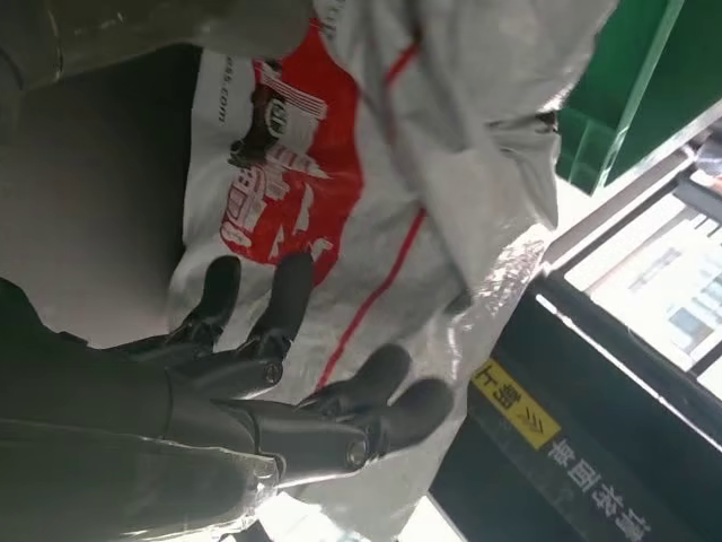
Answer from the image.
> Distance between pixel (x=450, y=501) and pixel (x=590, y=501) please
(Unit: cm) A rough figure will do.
7 cm
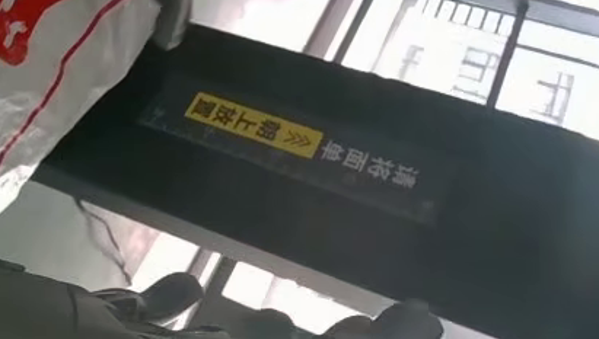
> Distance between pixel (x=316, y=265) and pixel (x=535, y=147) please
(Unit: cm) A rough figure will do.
14 cm
